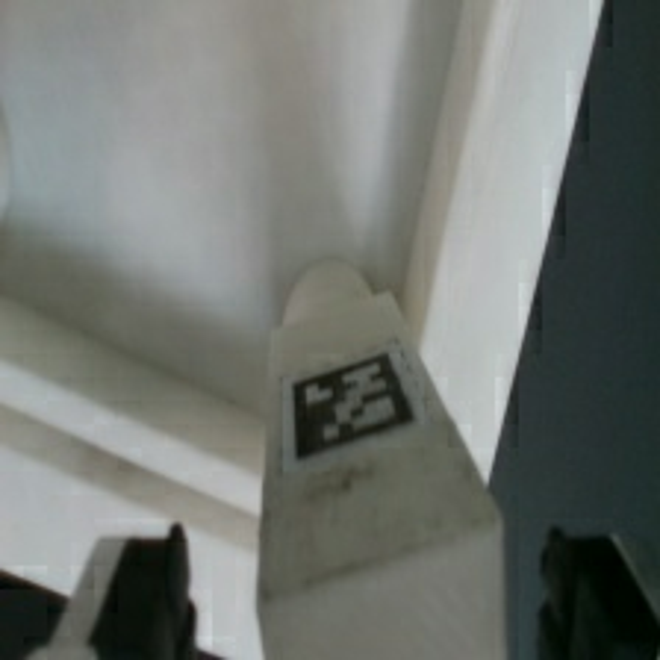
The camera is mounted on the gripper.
3D distance between the point at [611, 325] and the point at [375, 528] (millimetres) = 132
the point at [587, 531] depth value (millimetres) = 170
distance from the point at [514, 57] to the point at [587, 531] (millimetres) = 108
